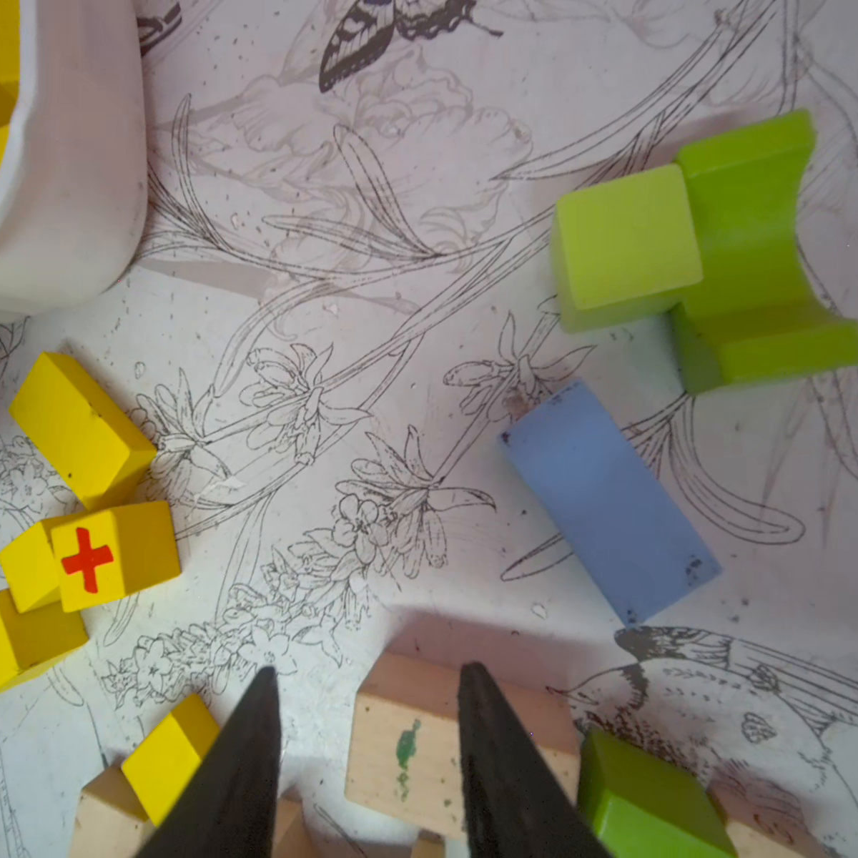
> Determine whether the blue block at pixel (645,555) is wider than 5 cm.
No
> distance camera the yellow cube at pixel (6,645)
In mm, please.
175
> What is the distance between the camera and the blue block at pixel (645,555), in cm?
13.1
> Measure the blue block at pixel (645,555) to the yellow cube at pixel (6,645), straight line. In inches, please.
8.5
